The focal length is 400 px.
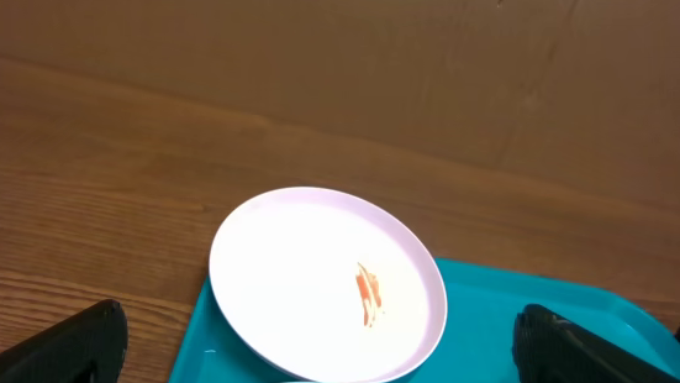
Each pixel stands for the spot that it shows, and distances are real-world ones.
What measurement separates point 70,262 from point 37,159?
0.153 meters

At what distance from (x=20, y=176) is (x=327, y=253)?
0.288 meters

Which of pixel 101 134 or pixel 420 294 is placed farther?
pixel 101 134

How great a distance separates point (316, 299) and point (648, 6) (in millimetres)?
591

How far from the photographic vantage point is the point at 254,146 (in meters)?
0.508

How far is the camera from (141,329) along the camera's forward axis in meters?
0.258

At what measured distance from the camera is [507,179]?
0.626 m

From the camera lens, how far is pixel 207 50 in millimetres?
551

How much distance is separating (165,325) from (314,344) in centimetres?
10.1

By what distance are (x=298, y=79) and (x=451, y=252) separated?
1.062 feet

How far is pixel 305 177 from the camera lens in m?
0.477

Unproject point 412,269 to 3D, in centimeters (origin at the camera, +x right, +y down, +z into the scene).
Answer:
(6.1, 6.7, 34.6)

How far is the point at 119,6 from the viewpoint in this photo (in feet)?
1.703

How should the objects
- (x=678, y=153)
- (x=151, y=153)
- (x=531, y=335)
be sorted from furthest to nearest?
1. (x=678, y=153)
2. (x=151, y=153)
3. (x=531, y=335)

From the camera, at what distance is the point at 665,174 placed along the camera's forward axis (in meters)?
0.673

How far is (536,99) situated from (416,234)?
32.3 centimetres

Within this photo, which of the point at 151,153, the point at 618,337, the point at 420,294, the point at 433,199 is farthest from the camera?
the point at 433,199

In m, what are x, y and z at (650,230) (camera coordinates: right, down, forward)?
(0.451, 0.056, 0.600)

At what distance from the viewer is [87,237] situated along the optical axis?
0.309m

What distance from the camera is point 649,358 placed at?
14.21 inches

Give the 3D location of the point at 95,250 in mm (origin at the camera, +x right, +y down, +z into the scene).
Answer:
(-189, 45, 301)

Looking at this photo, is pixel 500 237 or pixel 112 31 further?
pixel 112 31

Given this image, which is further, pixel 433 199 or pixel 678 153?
pixel 678 153
